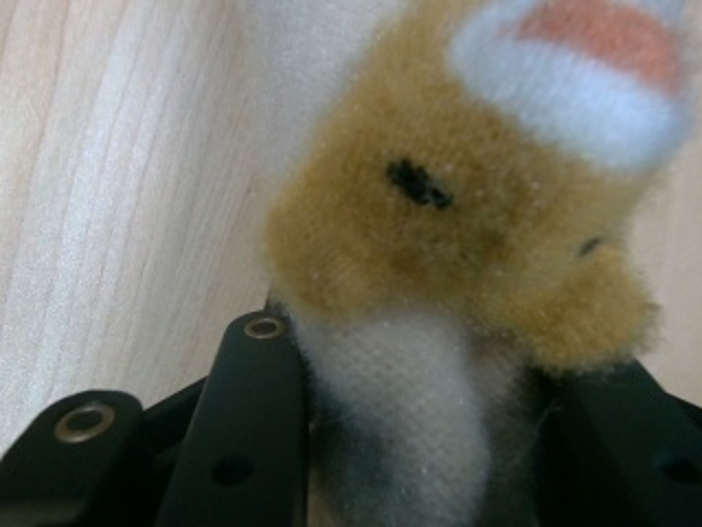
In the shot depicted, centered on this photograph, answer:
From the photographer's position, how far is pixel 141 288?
0.435 ft

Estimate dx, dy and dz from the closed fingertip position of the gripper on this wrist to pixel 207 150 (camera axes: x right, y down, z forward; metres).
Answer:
(-0.049, -0.029, 0.034)

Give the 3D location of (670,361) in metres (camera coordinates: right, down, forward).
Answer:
(0.103, 0.032, 0.152)

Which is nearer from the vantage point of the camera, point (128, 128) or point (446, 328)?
point (446, 328)

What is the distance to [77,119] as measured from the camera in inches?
5.42

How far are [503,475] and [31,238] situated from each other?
0.432 feet

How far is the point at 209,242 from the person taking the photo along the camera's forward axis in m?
0.137

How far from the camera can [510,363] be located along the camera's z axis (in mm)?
67

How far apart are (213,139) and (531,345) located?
11.1 centimetres

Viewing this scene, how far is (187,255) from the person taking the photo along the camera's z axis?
136 millimetres

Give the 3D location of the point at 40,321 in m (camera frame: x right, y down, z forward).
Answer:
(-0.083, 0.016, 0.128)

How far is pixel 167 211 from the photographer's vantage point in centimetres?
13.7

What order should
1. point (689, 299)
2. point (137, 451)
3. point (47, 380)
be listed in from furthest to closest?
point (689, 299), point (47, 380), point (137, 451)

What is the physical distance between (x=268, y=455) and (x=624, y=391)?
48mm

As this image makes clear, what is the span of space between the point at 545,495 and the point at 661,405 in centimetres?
2.2

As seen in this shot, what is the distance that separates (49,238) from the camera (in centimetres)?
13.1

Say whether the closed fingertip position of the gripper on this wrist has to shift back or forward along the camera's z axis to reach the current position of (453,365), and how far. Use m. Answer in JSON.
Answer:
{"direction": "back", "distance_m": 0.042}

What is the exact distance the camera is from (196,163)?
5.52 inches

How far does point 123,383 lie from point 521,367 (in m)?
0.106

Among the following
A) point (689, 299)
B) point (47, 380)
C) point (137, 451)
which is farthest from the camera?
point (689, 299)

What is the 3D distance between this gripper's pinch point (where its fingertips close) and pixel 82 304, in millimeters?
84

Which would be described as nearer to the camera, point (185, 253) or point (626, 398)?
point (626, 398)

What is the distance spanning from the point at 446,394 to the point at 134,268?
0.101 meters

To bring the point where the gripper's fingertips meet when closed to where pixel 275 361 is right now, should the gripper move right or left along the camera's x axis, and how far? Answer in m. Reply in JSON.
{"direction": "left", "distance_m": 0.018}

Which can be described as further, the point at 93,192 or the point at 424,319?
the point at 93,192

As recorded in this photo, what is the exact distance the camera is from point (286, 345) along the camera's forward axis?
79mm

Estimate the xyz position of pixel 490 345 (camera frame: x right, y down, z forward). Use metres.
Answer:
(0.019, 0.012, 0.066)
